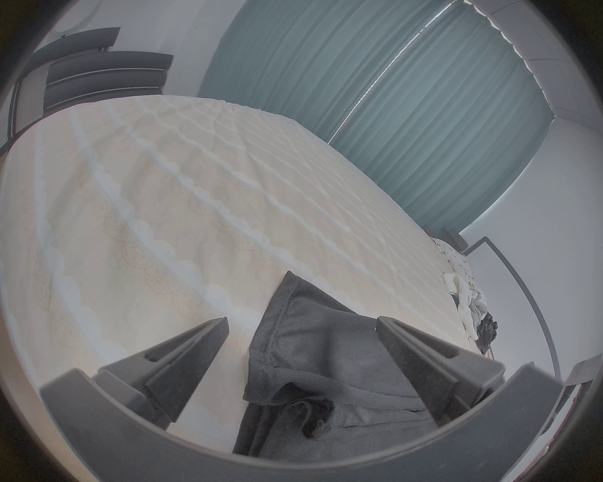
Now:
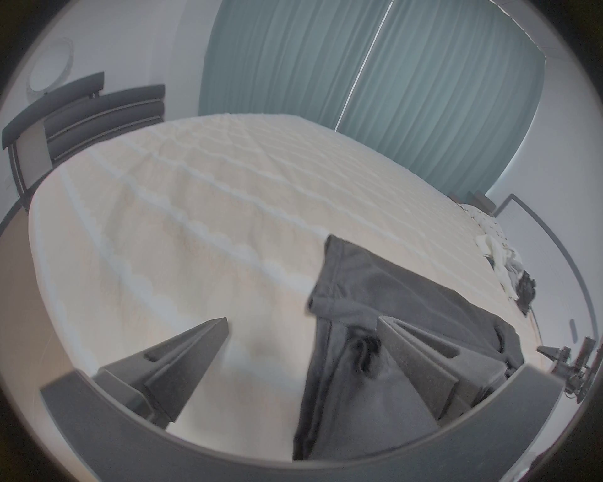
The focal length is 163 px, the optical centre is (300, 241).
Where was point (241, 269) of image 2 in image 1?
[179, 292]
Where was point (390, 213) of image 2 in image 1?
[365, 241]
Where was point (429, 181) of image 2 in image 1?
[408, 210]
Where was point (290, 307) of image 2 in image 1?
[228, 348]
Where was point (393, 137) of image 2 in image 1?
[383, 162]
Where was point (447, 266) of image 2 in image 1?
[413, 304]
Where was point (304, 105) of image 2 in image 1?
[304, 111]
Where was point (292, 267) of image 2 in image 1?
[240, 298]
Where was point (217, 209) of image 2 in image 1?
[169, 210]
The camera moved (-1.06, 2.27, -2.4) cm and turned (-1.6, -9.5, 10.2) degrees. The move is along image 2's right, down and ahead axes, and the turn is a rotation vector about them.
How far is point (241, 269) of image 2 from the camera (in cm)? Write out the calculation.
Match in image 1: (179, 292)
Lens distortion: too large to triangulate
Depth by eye ≈ 13.3 cm
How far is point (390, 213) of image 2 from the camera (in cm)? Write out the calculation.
Match in image 1: (365, 241)
Lens distortion: too large to triangulate
Depth by eye ≈ 30.9 cm
